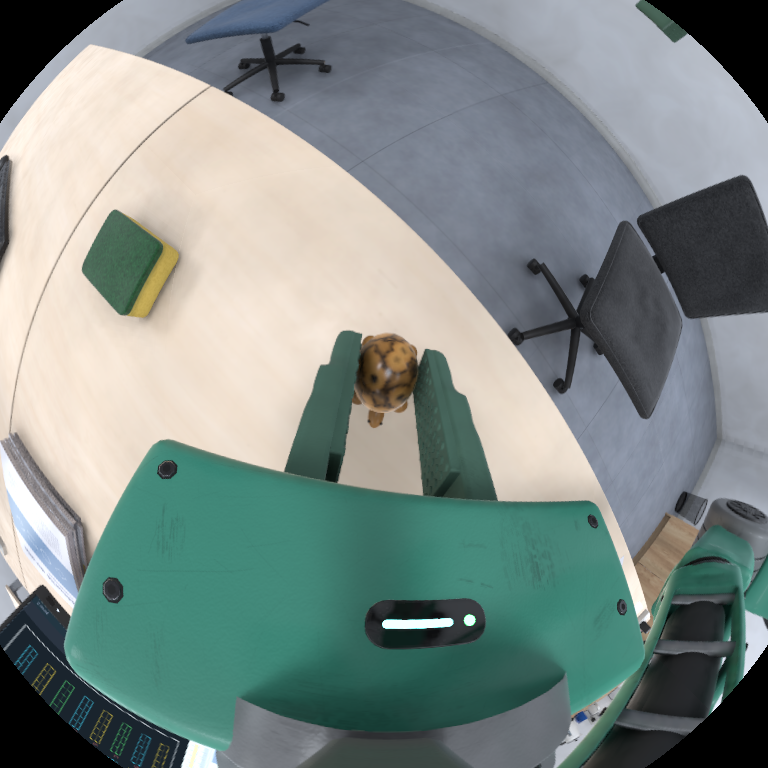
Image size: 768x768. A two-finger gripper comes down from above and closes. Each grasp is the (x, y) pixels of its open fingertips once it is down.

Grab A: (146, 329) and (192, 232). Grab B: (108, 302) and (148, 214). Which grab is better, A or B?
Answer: B

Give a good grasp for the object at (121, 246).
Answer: [[133, 323], [161, 226]]

